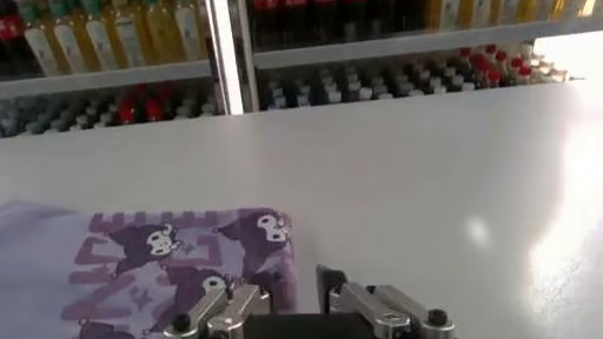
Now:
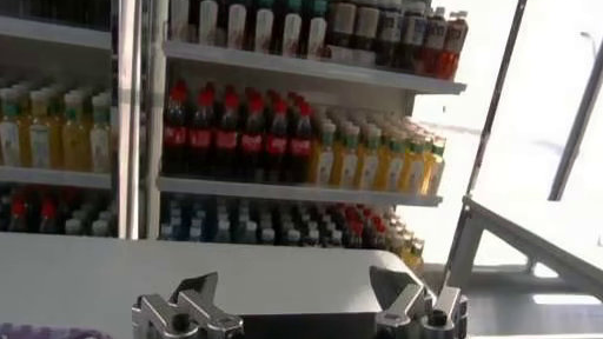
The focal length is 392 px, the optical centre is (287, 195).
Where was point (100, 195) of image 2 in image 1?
[198, 89]
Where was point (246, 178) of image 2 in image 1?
[353, 36]
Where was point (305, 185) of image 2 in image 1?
[425, 32]
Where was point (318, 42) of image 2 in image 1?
out of view
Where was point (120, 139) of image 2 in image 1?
[209, 15]
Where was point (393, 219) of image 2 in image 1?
[534, 60]
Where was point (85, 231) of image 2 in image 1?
hidden
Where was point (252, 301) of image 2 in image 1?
[436, 157]
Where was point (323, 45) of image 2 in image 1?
out of view
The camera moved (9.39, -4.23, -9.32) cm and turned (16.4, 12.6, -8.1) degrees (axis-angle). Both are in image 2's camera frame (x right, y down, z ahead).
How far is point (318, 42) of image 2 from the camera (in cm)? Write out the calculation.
Same point in image 1: out of view, so can't triangulate
Depth by eye ≈ 107.6 cm
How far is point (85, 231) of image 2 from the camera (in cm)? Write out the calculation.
Same point in image 1: hidden, so can't triangulate
Depth by eye ≈ 111.3 cm
